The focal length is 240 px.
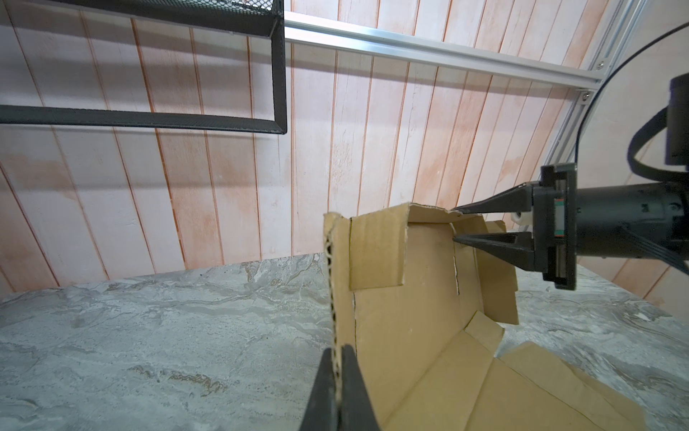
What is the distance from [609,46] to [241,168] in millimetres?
825

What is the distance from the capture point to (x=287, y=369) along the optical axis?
309 mm

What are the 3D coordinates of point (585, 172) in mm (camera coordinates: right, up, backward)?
(629, 118, -610)

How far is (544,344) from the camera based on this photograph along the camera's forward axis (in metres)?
0.373

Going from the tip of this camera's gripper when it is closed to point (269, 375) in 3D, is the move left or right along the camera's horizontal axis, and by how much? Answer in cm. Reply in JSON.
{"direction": "left", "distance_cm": 8.3}

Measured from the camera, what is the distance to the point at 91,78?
0.320m

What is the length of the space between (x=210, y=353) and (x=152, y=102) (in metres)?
0.341

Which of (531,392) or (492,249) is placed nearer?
(492,249)

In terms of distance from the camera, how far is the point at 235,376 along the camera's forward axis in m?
0.296

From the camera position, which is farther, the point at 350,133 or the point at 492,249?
the point at 350,133

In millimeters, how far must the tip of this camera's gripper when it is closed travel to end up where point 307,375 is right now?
249

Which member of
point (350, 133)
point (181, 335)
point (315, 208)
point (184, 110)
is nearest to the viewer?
point (181, 335)

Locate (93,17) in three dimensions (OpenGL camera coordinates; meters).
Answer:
(-0.302, 0.239, -0.300)

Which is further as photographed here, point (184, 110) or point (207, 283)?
point (207, 283)

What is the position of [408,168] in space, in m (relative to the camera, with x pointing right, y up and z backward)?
(0.160, 0.111, -0.542)

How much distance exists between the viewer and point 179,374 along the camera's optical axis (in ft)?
0.960

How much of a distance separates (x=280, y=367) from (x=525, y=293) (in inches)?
18.74

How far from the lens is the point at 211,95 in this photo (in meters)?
0.371

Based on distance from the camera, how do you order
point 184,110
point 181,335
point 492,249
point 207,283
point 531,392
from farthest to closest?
point 207,283
point 184,110
point 181,335
point 531,392
point 492,249

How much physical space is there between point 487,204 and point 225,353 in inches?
14.05

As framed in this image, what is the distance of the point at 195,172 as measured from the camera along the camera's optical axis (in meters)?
0.408

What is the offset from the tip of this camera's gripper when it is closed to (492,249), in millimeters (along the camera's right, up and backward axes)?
(160, 25, -152)

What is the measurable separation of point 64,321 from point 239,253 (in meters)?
0.250

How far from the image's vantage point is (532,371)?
0.311 metres

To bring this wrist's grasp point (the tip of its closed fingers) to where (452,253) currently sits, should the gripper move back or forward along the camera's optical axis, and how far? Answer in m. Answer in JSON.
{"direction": "forward", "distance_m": 0.189}

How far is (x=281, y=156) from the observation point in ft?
1.455

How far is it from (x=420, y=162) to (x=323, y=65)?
0.282 m
